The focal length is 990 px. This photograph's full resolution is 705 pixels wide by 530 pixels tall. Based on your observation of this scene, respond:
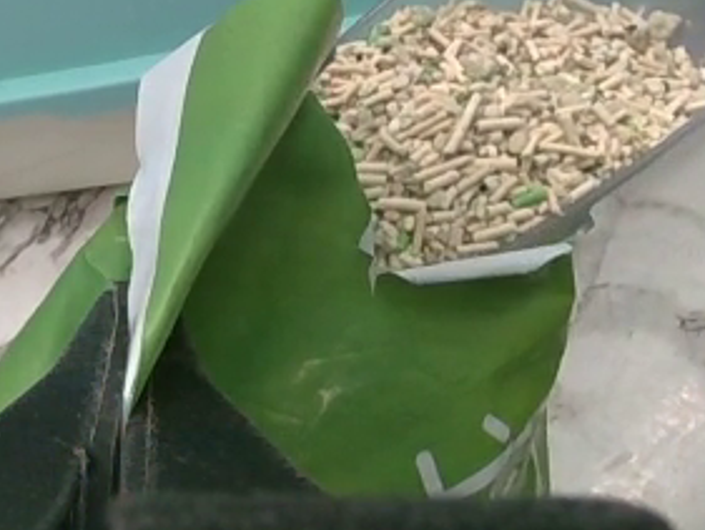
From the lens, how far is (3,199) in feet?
1.568

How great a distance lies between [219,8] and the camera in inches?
14.46

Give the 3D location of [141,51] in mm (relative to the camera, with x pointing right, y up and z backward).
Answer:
(-83, 84, -378)

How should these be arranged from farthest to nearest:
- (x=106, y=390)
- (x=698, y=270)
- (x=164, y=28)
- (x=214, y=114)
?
1. (x=698, y=270)
2. (x=164, y=28)
3. (x=214, y=114)
4. (x=106, y=390)

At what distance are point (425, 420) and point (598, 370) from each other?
0.231 metres

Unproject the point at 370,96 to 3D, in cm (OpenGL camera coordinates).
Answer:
(0.3, 3.3, -19.2)

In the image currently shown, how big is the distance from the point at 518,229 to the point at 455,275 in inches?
0.72

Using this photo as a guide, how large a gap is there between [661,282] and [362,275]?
0.858 ft

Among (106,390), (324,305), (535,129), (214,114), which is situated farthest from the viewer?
(535,129)

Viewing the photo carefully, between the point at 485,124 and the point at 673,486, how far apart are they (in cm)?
21.3

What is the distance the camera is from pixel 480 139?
0.188 meters

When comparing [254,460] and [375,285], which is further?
[375,285]

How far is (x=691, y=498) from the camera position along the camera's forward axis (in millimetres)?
356

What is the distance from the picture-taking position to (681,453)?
0.365 m

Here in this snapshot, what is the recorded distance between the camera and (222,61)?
13.5cm

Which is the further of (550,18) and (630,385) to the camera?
(630,385)

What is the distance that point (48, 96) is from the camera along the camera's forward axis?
37.8cm

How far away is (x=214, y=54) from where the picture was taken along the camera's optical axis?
138mm

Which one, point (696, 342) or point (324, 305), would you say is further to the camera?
point (696, 342)

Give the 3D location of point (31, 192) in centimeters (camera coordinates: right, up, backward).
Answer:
(-15.6, 3.5, -46.2)

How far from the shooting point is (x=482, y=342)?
177 mm

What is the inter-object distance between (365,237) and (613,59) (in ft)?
0.223

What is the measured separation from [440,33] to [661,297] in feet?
0.736
